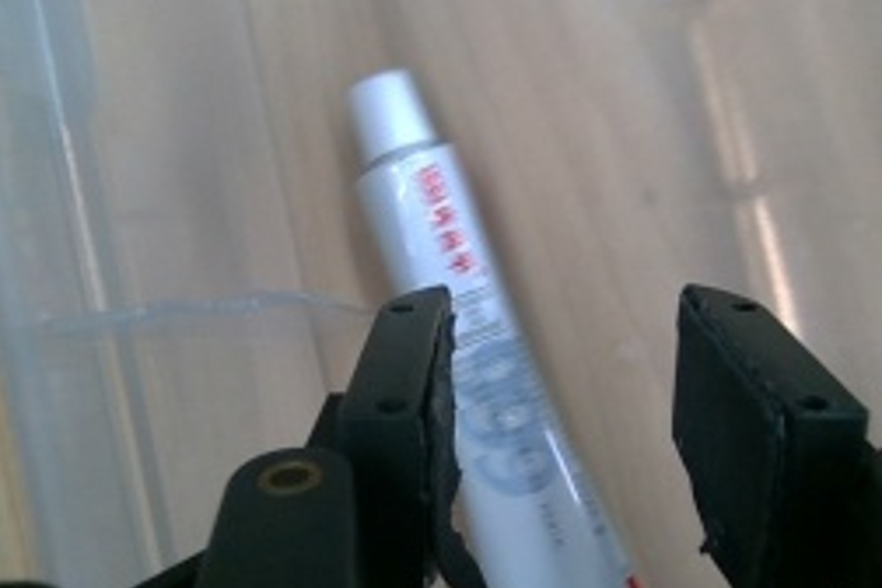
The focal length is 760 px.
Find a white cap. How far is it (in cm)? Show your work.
Pixel: (393, 124)
Edges: (379, 74), (400, 147)
Size in pixels = sqrt((400 - 379)^2 + (147 - 74)^2) = 76 px
True size ≈ 1.6 cm
Depth = focal length * true size / size in pixels = 760 * 1.6 / 76 = 16.0 cm
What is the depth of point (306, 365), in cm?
16.7
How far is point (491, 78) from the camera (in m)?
0.170
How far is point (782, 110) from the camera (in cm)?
17.1
